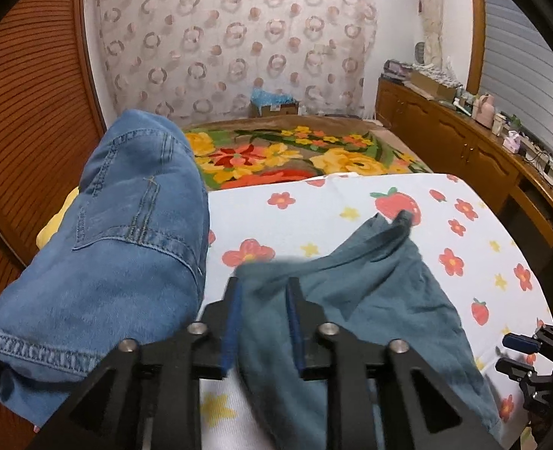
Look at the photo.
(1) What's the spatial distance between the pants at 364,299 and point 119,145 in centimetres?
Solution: A straight line from the pants at 364,299 to point 119,145 would be 27 cm long.
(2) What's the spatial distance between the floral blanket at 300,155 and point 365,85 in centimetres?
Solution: A straight line from the floral blanket at 300,155 to point 365,85 would be 140 cm long.
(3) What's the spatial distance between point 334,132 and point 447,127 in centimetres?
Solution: A straight line from point 334,132 to point 447,127 would be 84 cm long.
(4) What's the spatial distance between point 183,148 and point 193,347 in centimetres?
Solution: A straight line from point 183,148 to point 193,347 would be 19 cm long.
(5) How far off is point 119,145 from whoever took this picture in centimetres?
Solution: Measured from the camera, point 119,145 is 18 cm away.
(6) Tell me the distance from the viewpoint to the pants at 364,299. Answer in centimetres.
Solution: The pants at 364,299 sits 19 cm from the camera.
